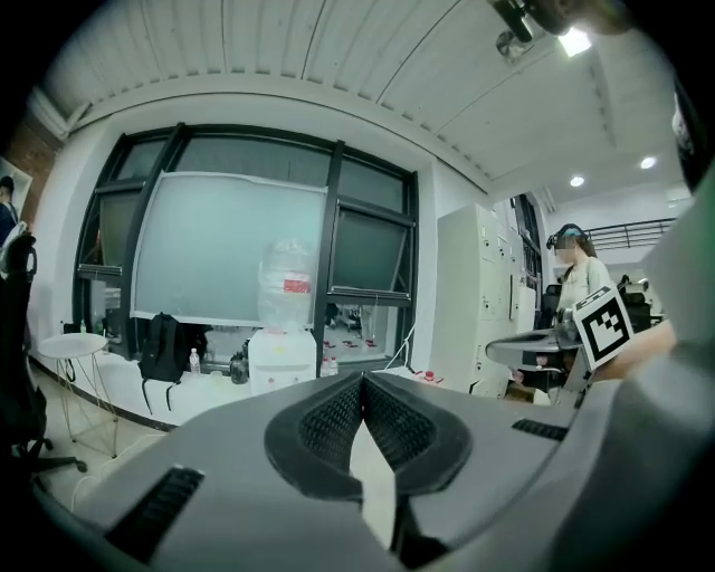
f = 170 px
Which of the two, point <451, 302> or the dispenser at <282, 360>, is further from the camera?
point <451, 302>
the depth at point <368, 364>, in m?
around 1.52 m
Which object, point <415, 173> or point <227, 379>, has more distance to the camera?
point <415, 173>
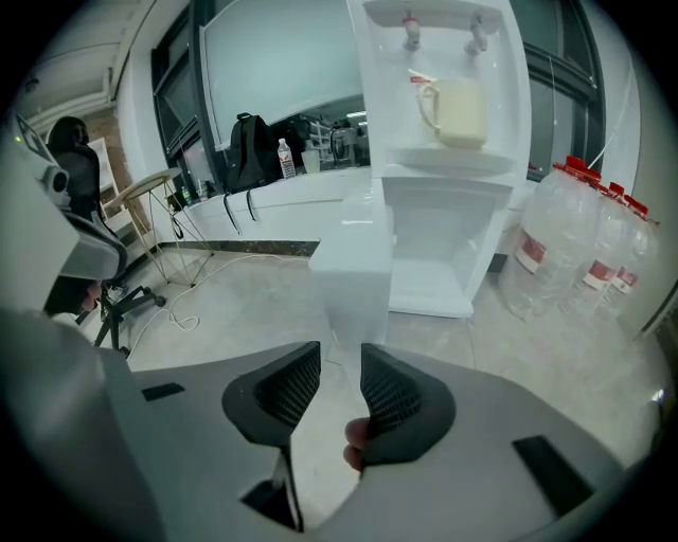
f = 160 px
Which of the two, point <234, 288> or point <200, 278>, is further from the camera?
point <200, 278>
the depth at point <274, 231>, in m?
around 0.80 m
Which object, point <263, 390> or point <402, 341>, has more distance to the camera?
point <402, 341>
